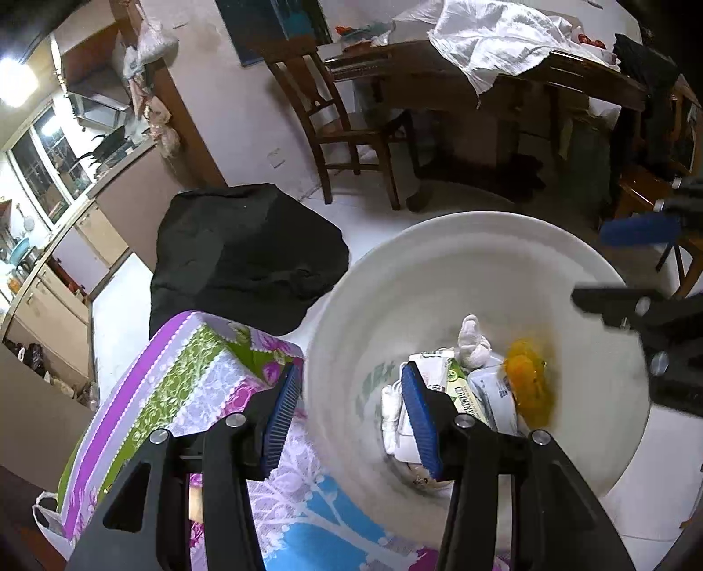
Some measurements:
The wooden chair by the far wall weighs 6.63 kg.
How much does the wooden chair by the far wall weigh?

6.63 kg

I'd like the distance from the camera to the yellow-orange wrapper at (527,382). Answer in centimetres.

24.5

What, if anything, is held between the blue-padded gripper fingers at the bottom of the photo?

Nothing is held between them.

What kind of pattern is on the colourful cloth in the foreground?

It has a floral and leafy pattern with stripes and a white tree-like design.

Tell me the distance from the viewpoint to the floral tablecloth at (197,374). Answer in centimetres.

25.2

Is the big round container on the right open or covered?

It is open at the top, with no lid on it.

